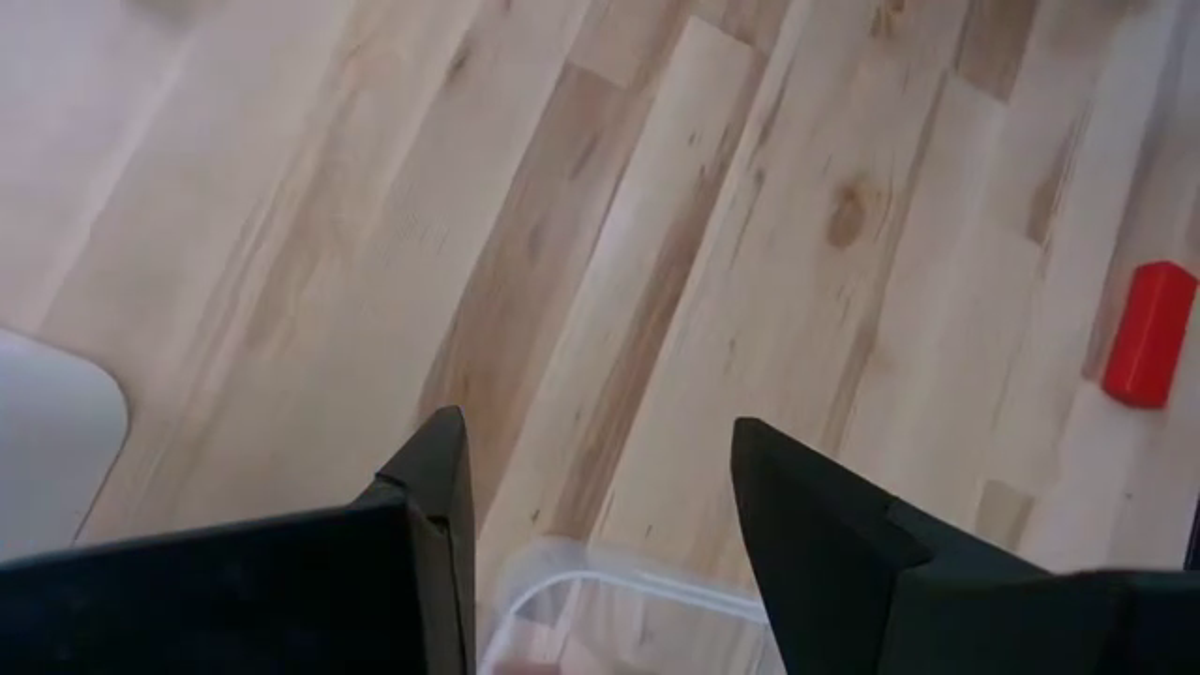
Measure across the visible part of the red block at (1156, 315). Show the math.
Actual size ≈ 7.9 cm
Edge pixels: (1131, 403), (1172, 263)
Size in pixels = √((1172 - 1131)² + (403 - 263)²) = 146 px
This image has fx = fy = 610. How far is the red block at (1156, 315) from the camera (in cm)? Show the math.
Depth = focal length × actual size / size in pixels = 610 × 7.9 / 146 = 33.0 cm
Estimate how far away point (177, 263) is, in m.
0.23
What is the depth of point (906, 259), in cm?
29.8
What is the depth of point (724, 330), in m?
0.27
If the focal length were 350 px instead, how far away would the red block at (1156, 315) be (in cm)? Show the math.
Depth = focal length × actual size / size in pixels = 350 × 7.9 / 146 = 18.9 cm
